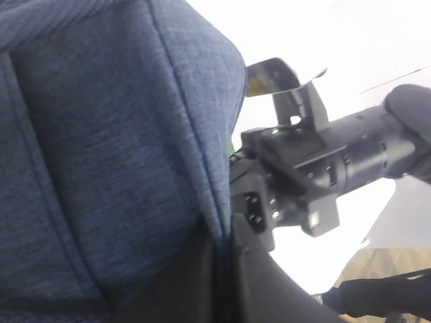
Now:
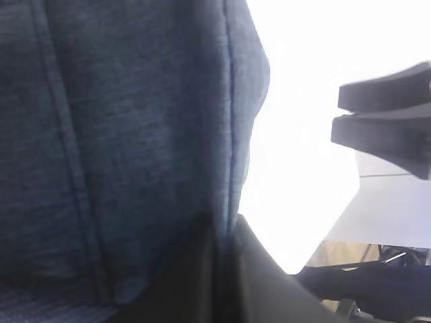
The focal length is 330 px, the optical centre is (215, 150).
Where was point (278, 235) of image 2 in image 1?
[298, 253]
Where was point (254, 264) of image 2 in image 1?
on the gripper
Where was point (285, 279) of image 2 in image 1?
on the gripper
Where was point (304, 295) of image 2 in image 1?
on the gripper
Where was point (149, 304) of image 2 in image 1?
on the gripper
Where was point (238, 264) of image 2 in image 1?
on the gripper
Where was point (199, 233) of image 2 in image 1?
on the gripper
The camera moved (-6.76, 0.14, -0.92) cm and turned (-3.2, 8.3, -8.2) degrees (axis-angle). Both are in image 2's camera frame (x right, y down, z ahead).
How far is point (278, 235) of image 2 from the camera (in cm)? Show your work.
In image 1: (298, 253)
Lens distortion: small
Corrected for the turn = (298, 253) rotated by (3.2, -8.3, 8.2) degrees = (234, 238)
Parallax in x = 234 - 278 = -44 px
Pixels from centre = 234 - 215 = 19 px
Depth = (focal length * move right - pixels from centre * move ahead) / parallax = (330 * (-6.76) - 19 * (-0.92)) / (-44) = (-2230.8 - (-17.48)) / (-44) = -2213.32 / (-44) = 50.3 cm
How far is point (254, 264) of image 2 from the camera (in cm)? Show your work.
In image 1: it moves with the camera, so can't triangulate
Estimated depth ~ 8.3 cm
